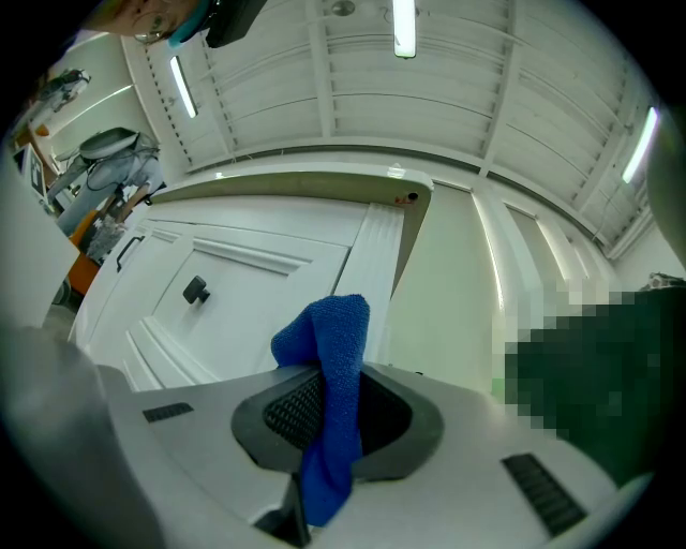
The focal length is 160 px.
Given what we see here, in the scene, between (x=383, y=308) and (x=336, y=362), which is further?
(x=383, y=308)

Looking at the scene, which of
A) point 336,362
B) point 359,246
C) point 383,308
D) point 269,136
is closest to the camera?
point 336,362

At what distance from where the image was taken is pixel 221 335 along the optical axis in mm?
134

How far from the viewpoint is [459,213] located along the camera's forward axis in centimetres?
123.7

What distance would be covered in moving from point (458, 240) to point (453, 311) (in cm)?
60.4

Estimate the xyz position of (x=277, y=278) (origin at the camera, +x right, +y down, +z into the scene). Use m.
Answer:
(-0.068, -0.001, 0.162)

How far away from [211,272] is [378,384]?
22.3 centimetres

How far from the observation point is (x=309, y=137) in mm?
1769

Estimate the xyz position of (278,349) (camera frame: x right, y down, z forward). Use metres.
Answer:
(-0.045, 0.048, 0.103)

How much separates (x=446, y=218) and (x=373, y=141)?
1.284m

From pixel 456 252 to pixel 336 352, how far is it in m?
1.249

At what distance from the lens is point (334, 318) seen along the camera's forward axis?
9.1 centimetres

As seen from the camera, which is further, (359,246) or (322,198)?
(322,198)

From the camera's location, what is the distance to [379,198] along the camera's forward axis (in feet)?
0.688

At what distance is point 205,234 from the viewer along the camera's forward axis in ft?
0.688

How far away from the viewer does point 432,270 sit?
3.052 feet

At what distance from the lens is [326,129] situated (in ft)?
5.160

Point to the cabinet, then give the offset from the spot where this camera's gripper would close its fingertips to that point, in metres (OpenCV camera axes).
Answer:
[257, 278], offset (-0.086, -0.054, 0.058)

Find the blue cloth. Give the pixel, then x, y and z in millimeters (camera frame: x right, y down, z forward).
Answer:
(329, 407), at (-7, 73, 77)
